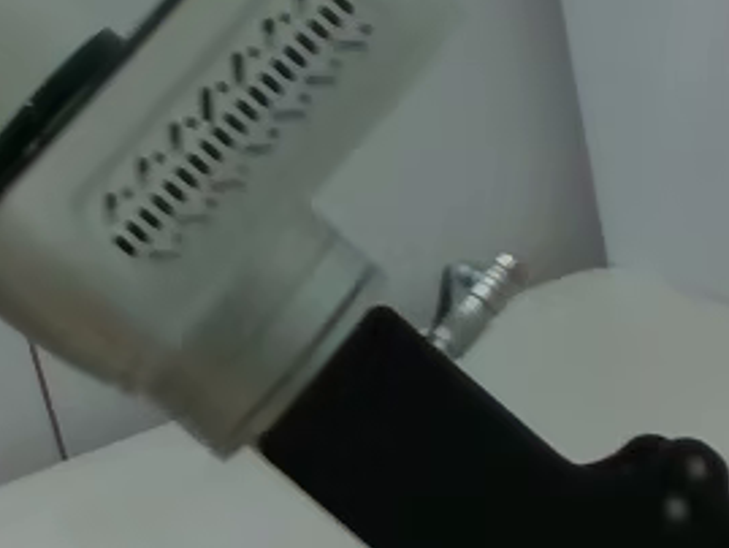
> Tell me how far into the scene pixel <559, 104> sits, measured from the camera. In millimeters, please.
1072
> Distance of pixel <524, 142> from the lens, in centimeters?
106.7
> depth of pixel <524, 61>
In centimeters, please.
105.3
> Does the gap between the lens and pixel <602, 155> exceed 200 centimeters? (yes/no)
No
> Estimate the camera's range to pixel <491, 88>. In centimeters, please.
104.8
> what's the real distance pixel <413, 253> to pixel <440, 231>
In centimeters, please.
2.3
